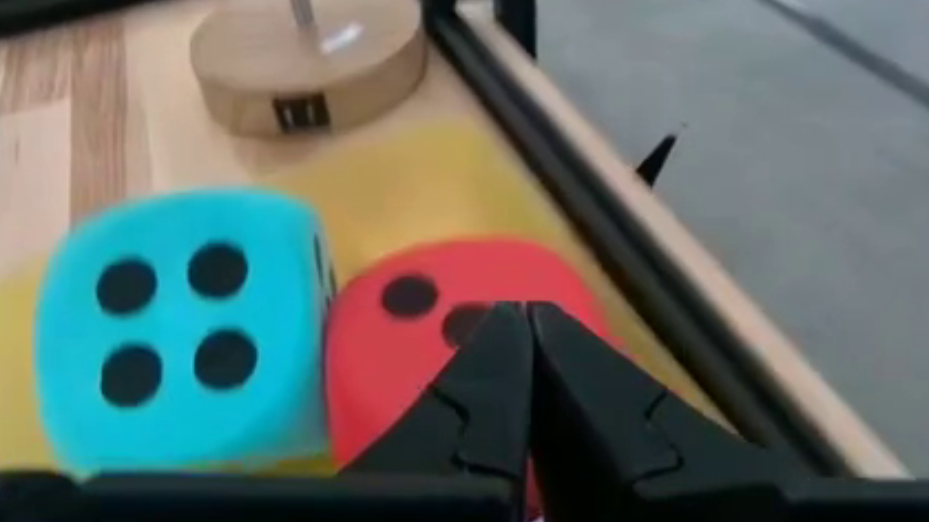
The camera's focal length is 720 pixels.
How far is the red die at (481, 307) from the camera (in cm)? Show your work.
Physical size ≈ 7.6 cm
Endpoints: (326, 378), (570, 268)
Size in pixels = sqrt((570 - 326)^2 + (378 - 268)^2) = 268 px
Depth = focal length * physical size / size in pixels = 720 * 7.6 / 268 = 20.4 cm
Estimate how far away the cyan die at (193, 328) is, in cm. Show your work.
Physical size ≈ 8.0 cm
Endpoints: (37, 335), (322, 324)
Size in pixels = sqrt((322 - 37)^2 + (335 - 324)^2) = 285 px
Depth = focal length * physical size / size in pixels = 720 * 8.0 / 285 = 20.2 cm
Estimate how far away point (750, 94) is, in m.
1.795
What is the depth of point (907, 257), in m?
1.384
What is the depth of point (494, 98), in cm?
39.3
